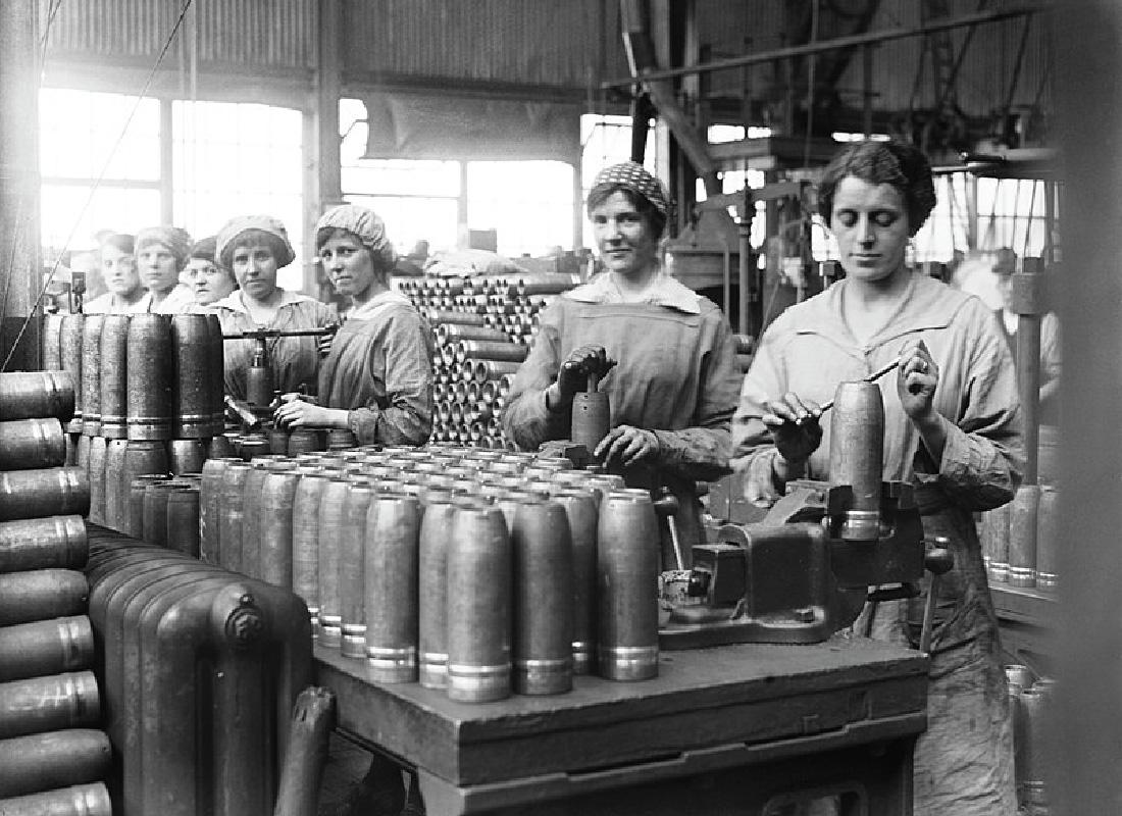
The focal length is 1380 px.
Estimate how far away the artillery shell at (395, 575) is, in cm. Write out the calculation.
Opposite edges: (392, 492), (390, 683)
Physical size ~ 29.2 cm
Size in the image = sqrt((392 - 390)**2 + (683 - 492)**2) = 191 px
Depth = focal length * physical size / size in the image = 1380 * 29.2 / 191 = 211.0 cm
